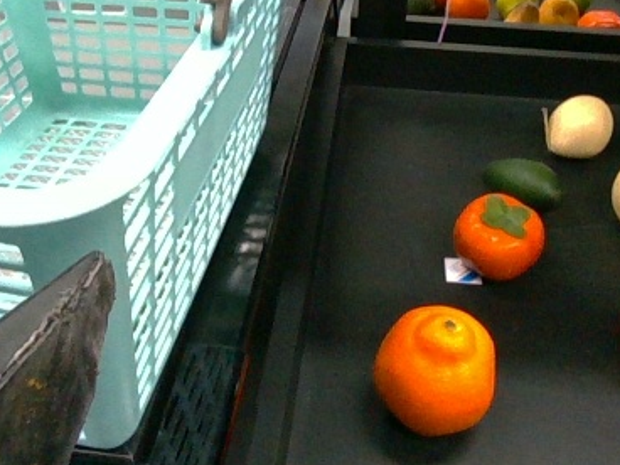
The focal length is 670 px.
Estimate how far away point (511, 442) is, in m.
0.510
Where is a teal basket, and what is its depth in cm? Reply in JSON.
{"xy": [36, 115], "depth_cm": 56.3}
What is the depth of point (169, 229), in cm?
28.4
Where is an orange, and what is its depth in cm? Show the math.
Pixel: (437, 368)
Opposite edges: (434, 305), (434, 437)
Size in pixels = 437 - 305 = 132 px
Physical size: about 9.5 cm
Distance = focal length * physical size / size in pixels = 670 * 9.5 / 132 = 48.2 cm
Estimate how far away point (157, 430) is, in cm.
34.5
